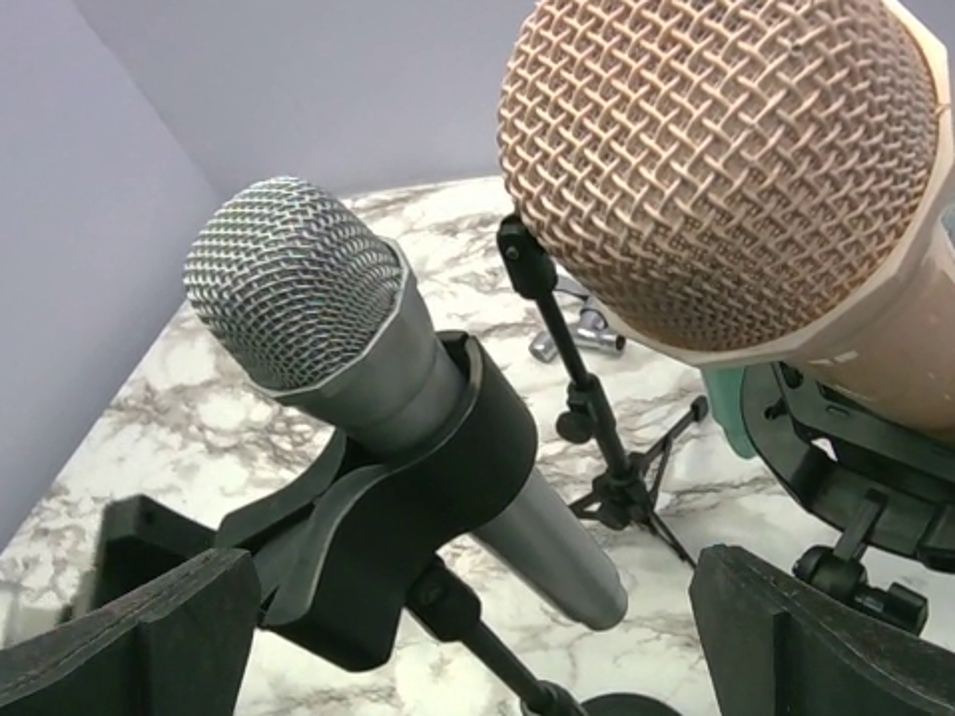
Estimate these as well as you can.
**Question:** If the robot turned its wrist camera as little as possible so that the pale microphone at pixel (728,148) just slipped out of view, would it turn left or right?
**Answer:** left

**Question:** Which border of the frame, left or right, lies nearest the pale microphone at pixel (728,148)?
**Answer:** right

